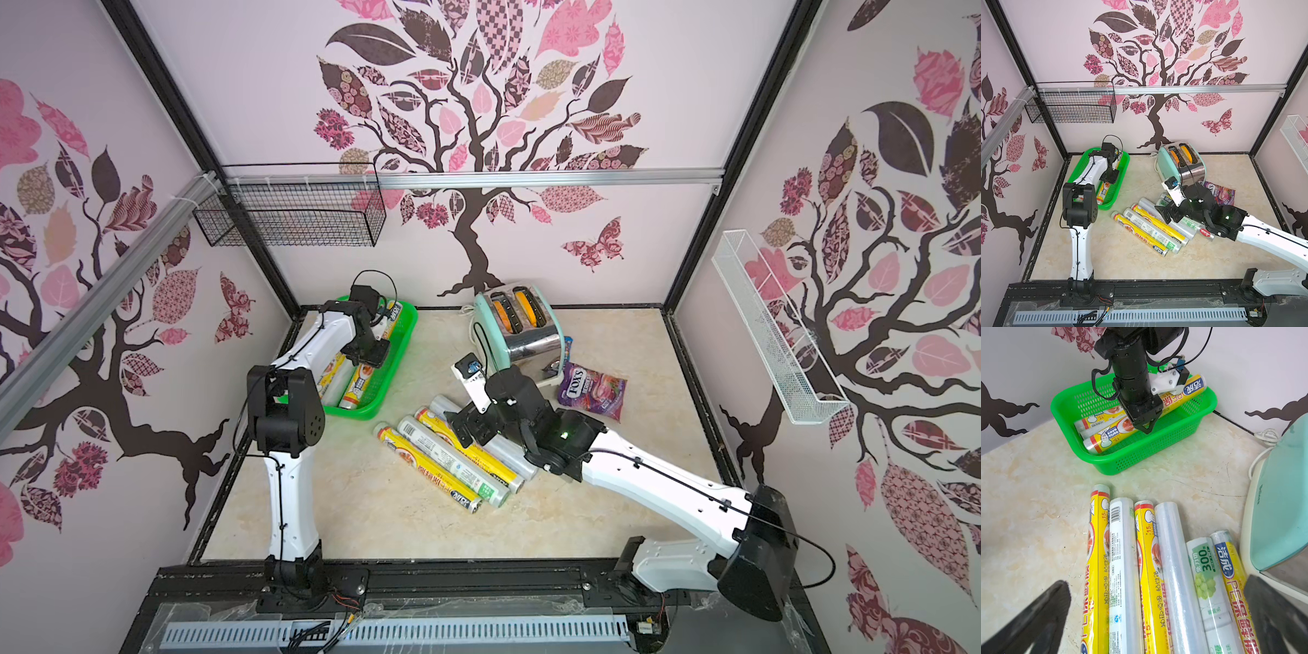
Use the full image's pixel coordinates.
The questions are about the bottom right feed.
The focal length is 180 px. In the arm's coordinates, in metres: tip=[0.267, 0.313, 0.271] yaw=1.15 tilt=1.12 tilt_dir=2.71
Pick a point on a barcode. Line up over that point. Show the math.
Barcode: pixel (1115, 514)
Spot straight below the gripper: (1154, 618)
Offset right in the picture ≈ -0.076 m
Offset up in the picture ≈ 0.149 m
Picture right, in the arm's axes = (cos(yaw), sin(yaw)) = (cos(1.15), sin(1.15)) = (0.408, 0.913)
Picture up, in the arm's axes = (-sin(yaw), cos(yaw)) = (-0.913, 0.408)
Move = offset right × picture right + offset up × picture up = -0.076 × (0.408, 0.913) + 0.149 × (-0.913, 0.408) = (-0.167, -0.009) m
Goal = tip + move = (0.267, 0.313) + (-0.167, -0.009) = (0.100, 0.304) m
Distance to move = √((-0.167)² + (-0.009)²) = 0.167 m
Lined up before the move (within 0.02 m)? 0.167 ≥ 0.02, so no
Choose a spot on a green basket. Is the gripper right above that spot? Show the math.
Green basket: pixel (1142, 448)
Spot straight below the gripper: (1154, 618)
Offset right in the picture ≈ -0.033 m
Offset up in the picture ≈ 0.294 m
Picture right, in the arm's axes = (cos(yaw), sin(yaw)) = (cos(1.15), sin(1.15)) = (0.408, 0.913)
Picture up, in the arm's axes = (-sin(yaw), cos(yaw)) = (-0.913, 0.408)
Move = offset right × picture right + offset up × picture up = -0.033 × (0.408, 0.913) + 0.294 × (-0.913, 0.408) = (-0.282, 0.090) m
Goal = tip + move = (0.267, 0.313) + (-0.282, 0.090) = (-0.015, 0.403) m
Distance to move = √((-0.282)² + 0.090²) = 0.296 m
Lined up (within 0.02 m)? 0.296 ≥ 0.02, so no
